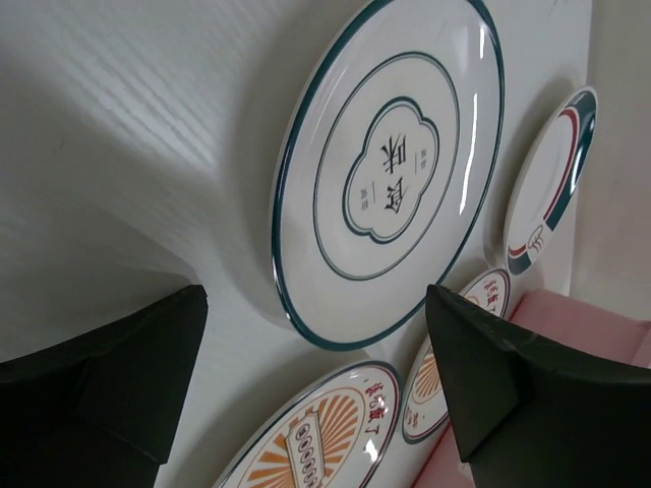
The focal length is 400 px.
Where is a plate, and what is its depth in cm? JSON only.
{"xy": [547, 180], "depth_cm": 39.1}
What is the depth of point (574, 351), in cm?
8.1
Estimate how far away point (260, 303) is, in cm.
17.3
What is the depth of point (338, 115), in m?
0.161
